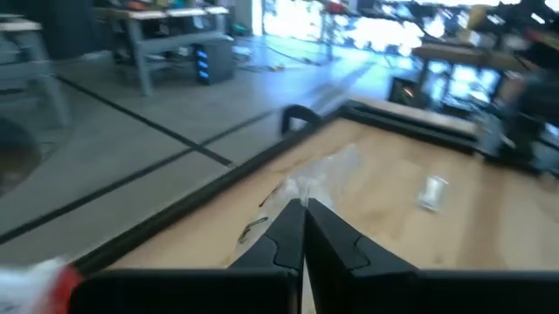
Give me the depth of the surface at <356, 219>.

about 0.41m

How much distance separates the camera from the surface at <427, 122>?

about 0.66m

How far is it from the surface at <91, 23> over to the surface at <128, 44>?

about 1.57m

